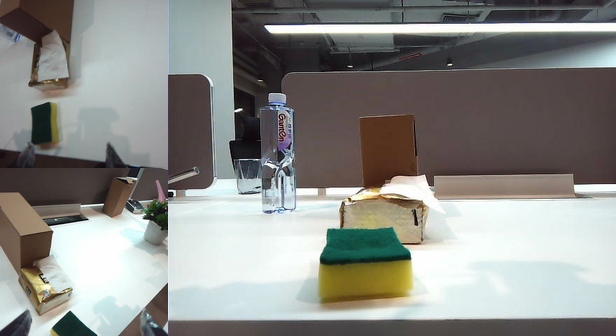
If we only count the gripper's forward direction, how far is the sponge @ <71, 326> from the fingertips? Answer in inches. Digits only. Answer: 8.2
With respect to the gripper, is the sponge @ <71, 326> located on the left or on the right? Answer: left
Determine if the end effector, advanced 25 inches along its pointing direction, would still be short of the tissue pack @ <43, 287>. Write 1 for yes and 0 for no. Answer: 0
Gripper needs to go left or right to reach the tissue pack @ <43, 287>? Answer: left
